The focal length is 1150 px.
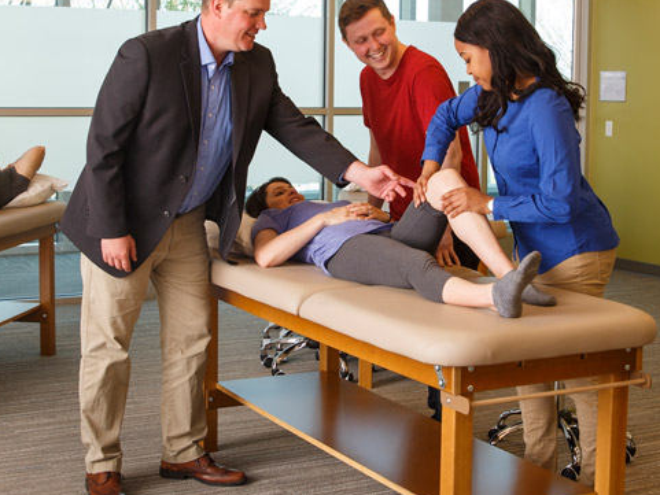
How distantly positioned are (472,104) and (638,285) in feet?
13.6

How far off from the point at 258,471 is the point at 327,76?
370cm

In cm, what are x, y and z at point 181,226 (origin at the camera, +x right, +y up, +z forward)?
(-44, 6, 345)

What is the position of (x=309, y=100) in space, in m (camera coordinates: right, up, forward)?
(-0.12, 0.88, 6.89)

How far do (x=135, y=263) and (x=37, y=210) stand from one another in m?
1.90

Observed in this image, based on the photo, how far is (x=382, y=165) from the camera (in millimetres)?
4074

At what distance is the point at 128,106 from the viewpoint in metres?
3.15

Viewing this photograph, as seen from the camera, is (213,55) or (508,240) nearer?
(213,55)

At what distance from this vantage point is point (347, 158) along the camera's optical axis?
11.7 ft

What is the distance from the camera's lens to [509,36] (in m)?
2.99

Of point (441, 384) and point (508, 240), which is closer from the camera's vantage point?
point (441, 384)

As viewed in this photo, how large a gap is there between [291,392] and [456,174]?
894mm

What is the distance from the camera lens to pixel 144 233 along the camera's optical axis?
328 centimetres

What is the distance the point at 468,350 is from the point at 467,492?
0.34 metres

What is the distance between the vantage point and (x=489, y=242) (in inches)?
125

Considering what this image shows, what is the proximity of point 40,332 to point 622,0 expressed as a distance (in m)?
4.51

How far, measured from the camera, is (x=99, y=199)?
3.19 m

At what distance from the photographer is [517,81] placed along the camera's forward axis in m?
3.04

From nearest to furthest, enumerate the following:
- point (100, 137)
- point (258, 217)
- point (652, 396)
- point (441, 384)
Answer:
point (441, 384)
point (100, 137)
point (258, 217)
point (652, 396)

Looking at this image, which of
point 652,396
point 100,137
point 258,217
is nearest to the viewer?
point 100,137

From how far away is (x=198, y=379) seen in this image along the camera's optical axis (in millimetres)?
3514

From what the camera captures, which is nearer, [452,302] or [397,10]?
[452,302]

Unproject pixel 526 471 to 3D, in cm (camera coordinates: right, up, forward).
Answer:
(51, -58, 302)
